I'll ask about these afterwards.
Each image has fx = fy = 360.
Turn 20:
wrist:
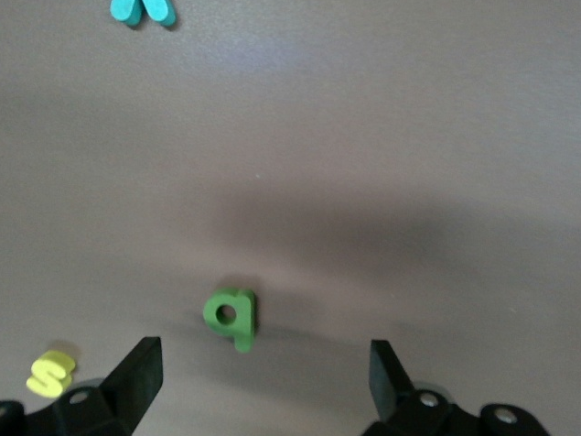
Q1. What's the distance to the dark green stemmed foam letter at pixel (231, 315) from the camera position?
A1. 18.1 centimetres.

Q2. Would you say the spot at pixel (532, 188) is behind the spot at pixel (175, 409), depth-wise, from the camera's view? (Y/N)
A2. N.

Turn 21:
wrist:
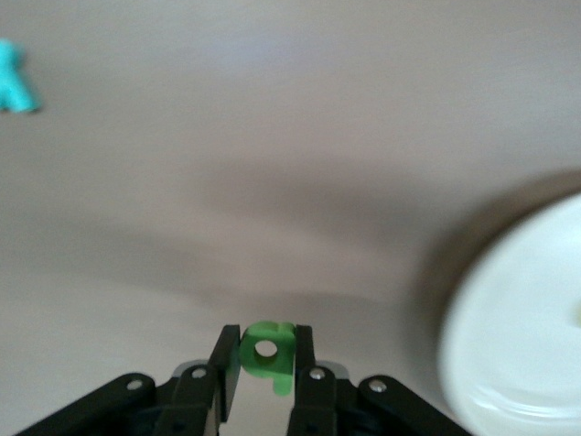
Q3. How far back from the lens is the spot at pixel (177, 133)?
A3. 19.5 centimetres.

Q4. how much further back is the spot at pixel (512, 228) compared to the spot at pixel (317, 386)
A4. 10.3 centimetres.

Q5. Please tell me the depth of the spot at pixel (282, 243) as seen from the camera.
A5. 21.6 centimetres.

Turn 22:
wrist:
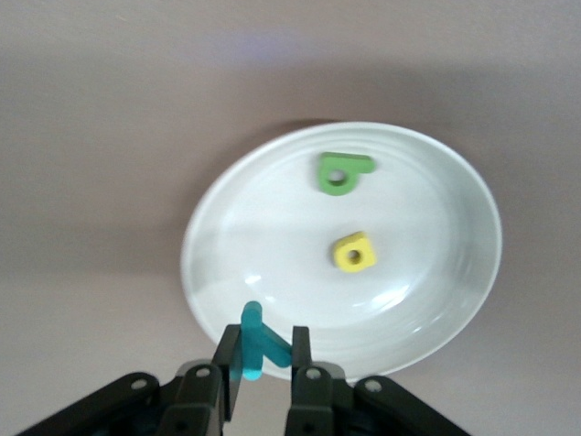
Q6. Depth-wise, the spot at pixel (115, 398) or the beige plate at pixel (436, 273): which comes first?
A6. The spot at pixel (115, 398).

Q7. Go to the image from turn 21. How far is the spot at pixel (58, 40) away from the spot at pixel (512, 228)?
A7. 27.4 centimetres.

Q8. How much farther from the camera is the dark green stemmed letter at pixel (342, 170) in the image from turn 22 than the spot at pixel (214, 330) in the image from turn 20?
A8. 3.3 centimetres.

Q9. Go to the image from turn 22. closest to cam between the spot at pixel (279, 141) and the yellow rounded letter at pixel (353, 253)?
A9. The spot at pixel (279, 141).

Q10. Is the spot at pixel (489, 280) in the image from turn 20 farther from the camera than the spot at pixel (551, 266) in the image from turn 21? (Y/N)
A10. N.

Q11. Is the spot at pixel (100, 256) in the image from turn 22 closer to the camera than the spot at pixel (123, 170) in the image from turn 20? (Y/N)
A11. N.

